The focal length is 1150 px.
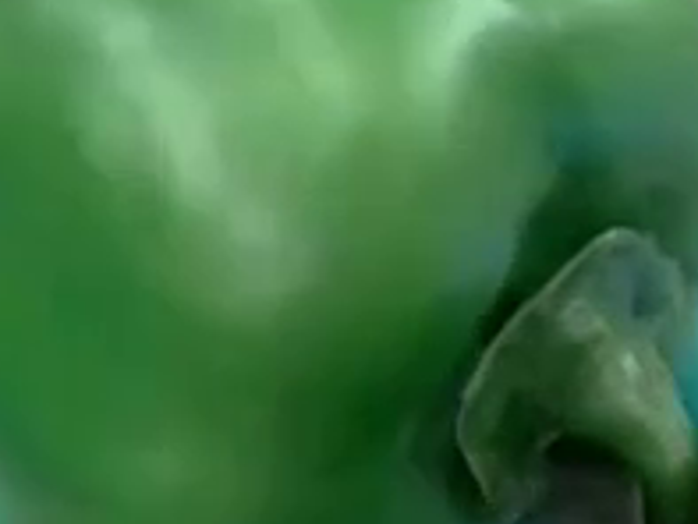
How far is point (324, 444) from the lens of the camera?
3.95 inches

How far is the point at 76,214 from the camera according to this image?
0.103 meters

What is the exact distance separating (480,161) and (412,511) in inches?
1.37

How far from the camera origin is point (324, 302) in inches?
3.72

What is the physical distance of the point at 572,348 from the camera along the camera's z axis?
9.9 centimetres

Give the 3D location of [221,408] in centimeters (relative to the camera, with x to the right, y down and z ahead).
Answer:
(-1.0, 1.2, 9.9)

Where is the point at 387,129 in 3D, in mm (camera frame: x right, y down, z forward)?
(3, -11, 94)

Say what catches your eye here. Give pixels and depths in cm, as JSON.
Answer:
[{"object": "green bell pepper", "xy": [256, 228], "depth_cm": 9.5}]

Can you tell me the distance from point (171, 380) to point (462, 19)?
0.129 feet

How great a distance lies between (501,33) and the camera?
0.098 metres

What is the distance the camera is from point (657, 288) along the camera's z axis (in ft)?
0.350

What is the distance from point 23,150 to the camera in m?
0.106

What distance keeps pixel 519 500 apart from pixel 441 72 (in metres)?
0.040

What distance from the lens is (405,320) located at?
0.096m

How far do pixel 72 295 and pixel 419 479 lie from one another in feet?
0.116
